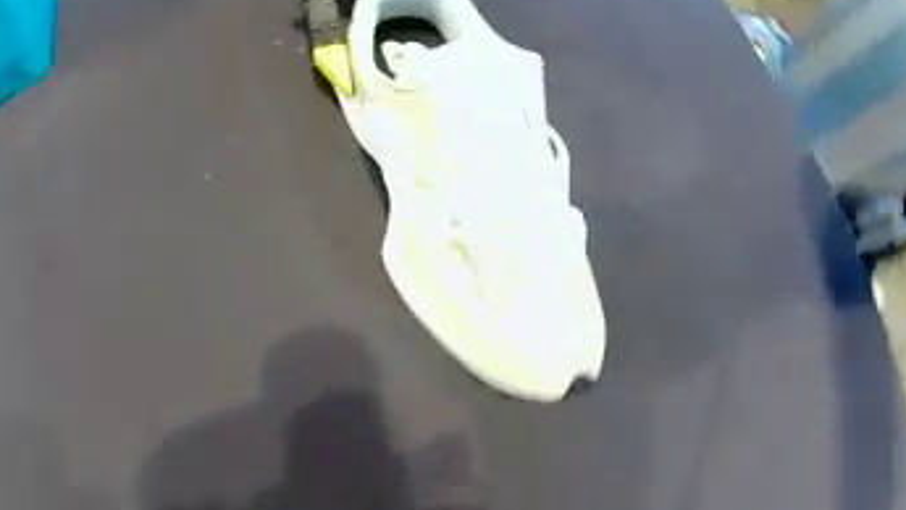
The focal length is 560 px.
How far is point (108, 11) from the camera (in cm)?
32.7
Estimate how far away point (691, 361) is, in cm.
39.9
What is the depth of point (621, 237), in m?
0.400
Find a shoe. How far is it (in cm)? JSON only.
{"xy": [442, 101], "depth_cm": 26.5}
